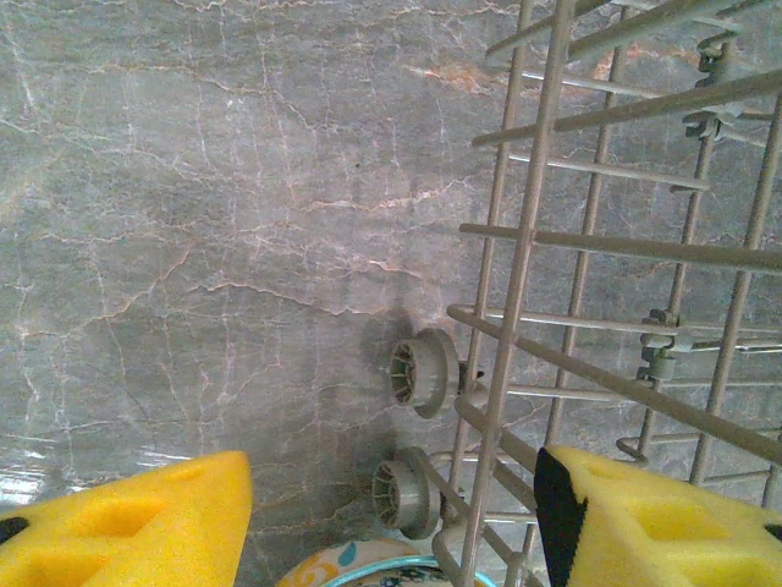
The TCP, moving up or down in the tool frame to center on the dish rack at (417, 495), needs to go 7.4 cm down.
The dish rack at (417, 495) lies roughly 9.6 cm from the fingertips.
